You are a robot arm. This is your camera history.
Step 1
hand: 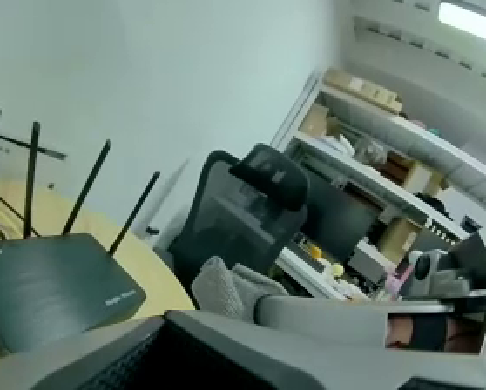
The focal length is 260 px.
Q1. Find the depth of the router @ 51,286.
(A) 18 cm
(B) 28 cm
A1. B

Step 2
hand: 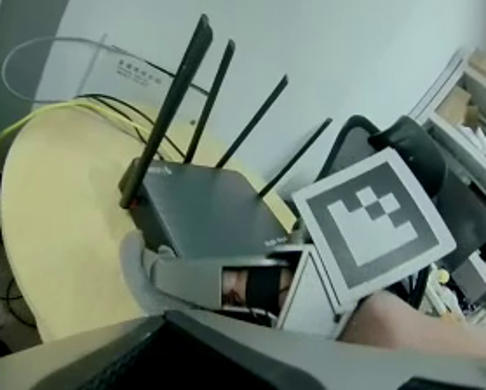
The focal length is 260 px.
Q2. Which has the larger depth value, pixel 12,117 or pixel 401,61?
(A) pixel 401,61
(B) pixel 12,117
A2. A

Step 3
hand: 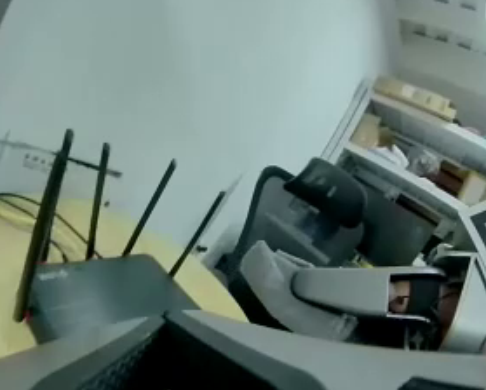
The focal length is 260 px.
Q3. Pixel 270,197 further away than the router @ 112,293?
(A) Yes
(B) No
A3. A

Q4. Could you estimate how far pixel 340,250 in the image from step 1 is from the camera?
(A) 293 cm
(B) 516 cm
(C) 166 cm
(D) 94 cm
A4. C

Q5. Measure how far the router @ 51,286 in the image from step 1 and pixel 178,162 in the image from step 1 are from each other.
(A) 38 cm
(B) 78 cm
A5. B

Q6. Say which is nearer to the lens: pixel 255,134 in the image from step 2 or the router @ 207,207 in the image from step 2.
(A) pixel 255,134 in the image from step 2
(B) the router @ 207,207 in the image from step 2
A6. B

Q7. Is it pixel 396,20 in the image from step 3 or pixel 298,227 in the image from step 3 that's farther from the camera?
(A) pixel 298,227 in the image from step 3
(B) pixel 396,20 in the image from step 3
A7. B

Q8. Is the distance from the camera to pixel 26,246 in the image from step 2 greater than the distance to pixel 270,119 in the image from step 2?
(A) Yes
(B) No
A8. B

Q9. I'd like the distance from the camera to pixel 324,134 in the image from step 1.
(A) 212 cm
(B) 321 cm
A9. A

